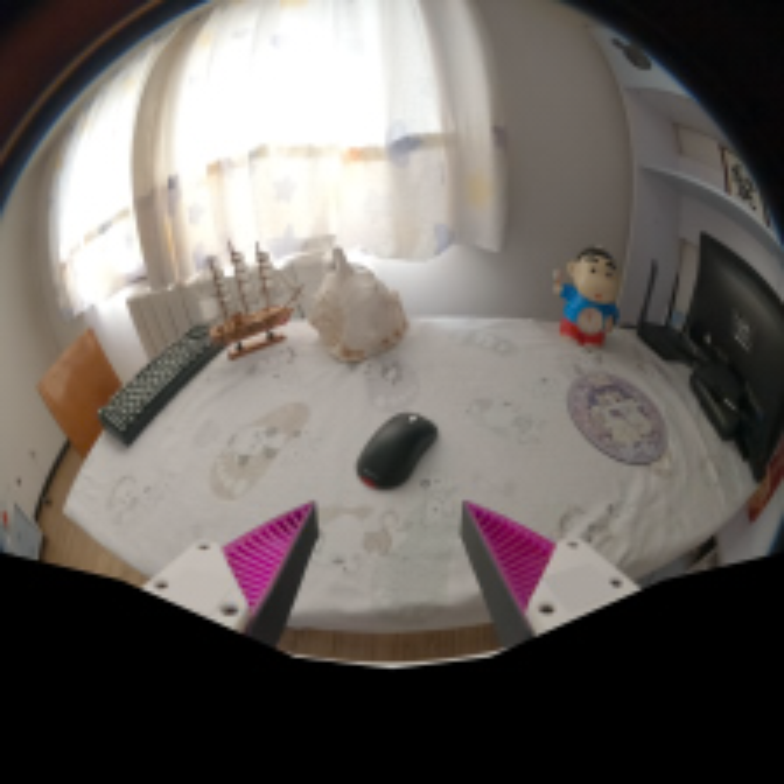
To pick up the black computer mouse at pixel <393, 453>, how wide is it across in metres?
0.056m
